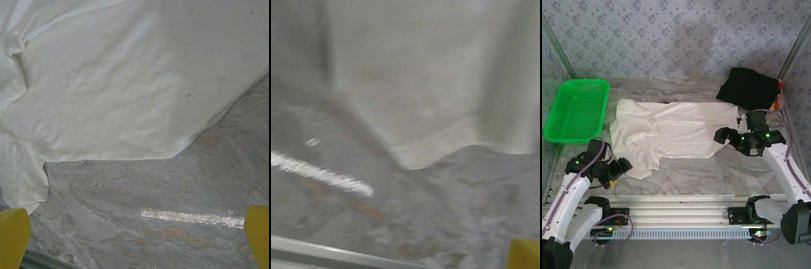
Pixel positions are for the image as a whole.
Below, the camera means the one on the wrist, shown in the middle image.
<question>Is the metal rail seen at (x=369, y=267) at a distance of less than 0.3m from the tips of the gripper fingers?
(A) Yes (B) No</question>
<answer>(A) Yes</answer>
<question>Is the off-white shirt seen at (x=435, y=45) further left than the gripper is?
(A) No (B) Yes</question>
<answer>(A) No</answer>
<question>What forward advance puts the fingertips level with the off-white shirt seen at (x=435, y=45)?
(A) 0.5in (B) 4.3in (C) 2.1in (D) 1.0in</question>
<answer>(B) 4.3in</answer>
